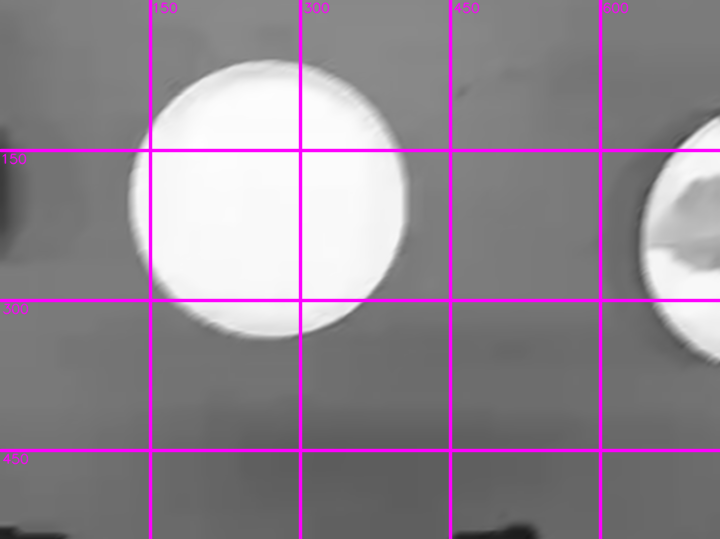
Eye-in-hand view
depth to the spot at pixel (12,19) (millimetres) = 589
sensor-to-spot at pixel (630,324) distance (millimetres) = 626
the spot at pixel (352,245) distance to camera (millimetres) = 606
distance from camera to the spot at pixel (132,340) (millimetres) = 620
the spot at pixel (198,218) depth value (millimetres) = 602
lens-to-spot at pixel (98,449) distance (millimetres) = 630
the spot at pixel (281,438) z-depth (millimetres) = 632
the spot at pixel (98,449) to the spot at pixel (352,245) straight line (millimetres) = 238
